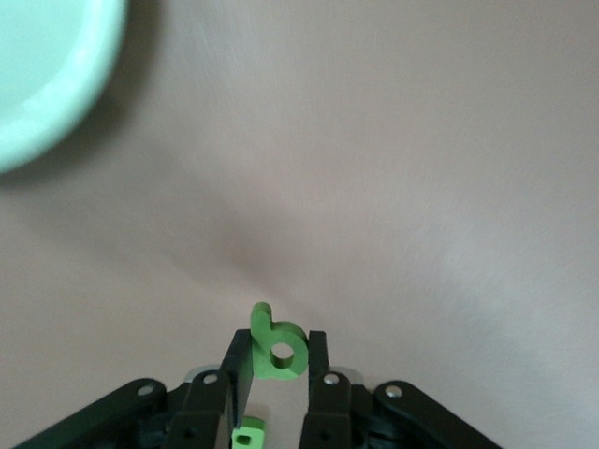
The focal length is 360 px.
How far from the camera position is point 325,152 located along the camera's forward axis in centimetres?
19.7

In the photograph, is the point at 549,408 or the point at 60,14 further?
the point at 549,408

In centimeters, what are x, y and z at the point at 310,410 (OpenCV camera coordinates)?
(0.2, 4.9, 9.7)

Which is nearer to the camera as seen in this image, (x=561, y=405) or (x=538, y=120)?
(x=538, y=120)

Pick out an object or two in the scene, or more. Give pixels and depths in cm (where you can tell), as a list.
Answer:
- green letter (278, 350)
- green plate (42, 89): 18.5 cm

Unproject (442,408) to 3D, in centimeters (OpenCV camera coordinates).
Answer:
(4.0, 5.1, 10.3)

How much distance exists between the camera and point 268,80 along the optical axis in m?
0.190

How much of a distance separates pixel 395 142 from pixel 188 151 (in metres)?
0.112

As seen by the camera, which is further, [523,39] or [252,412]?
[252,412]

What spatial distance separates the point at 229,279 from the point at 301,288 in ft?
0.140

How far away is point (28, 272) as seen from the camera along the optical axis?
0.213 m

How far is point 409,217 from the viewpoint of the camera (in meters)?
0.204

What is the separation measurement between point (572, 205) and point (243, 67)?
19.6 centimetres

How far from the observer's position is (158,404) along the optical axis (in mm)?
107

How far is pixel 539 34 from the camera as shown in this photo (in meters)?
0.184

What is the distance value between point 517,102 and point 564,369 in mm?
165

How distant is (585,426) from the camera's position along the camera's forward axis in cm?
23.1

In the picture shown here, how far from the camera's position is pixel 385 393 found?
0.359ft
